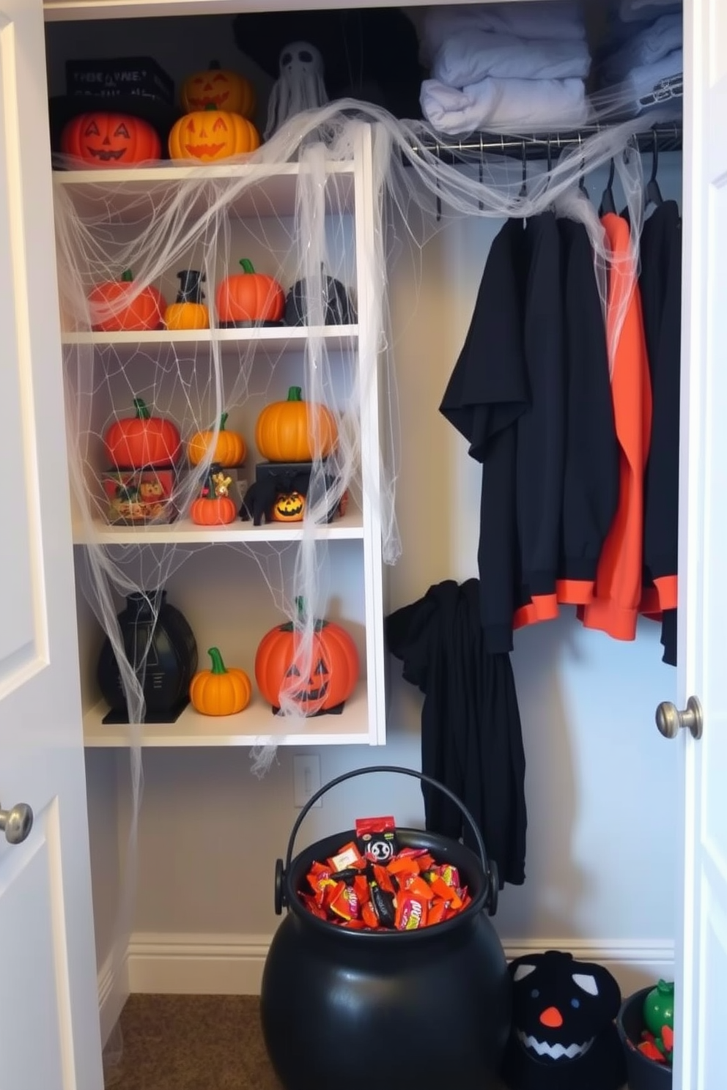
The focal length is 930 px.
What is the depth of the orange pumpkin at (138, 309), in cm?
169.6
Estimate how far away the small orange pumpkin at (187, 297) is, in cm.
173.3
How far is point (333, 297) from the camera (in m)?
1.688
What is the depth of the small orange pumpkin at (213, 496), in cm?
177.2
